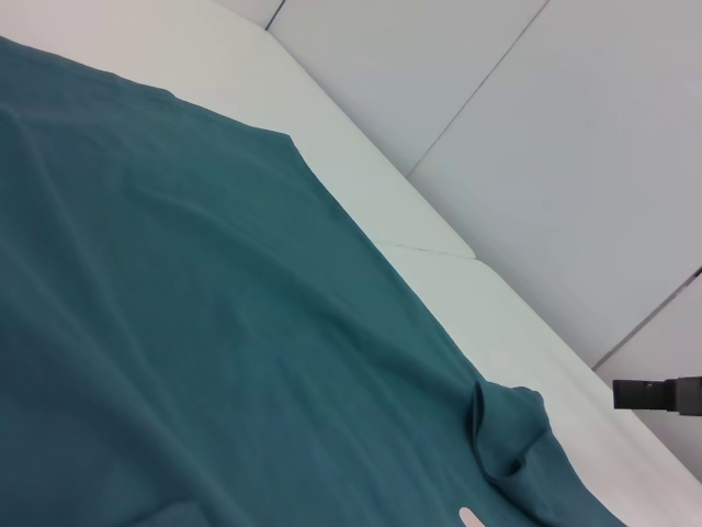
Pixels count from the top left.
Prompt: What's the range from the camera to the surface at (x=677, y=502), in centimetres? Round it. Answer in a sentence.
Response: The surface at (x=677, y=502) has a depth from the camera of 67 cm.

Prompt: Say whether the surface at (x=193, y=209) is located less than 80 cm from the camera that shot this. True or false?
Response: True.

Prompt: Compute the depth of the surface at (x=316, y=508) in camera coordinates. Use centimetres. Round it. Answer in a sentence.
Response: The estimated depth of the surface at (x=316, y=508) from the camera is 33 cm.

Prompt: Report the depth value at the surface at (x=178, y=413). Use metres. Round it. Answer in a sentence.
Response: In this image, the depth of the surface at (x=178, y=413) is roughly 0.31 m.

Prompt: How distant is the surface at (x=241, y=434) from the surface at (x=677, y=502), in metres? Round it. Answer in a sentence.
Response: The distance separating the surface at (x=677, y=502) and the surface at (x=241, y=434) is roughly 0.53 m.

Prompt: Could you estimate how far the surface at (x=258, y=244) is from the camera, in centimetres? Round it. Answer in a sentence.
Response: Seen from the camera, the surface at (x=258, y=244) lies at a depth of 49 cm.

